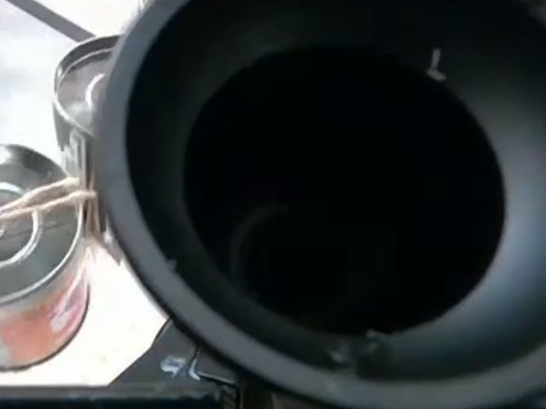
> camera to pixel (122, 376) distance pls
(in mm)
245 millimetres
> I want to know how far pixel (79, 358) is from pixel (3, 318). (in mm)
76 millimetres
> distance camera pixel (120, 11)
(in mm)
1842 millimetres
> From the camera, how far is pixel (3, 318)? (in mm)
178 millimetres
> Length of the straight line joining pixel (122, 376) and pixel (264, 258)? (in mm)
179 millimetres
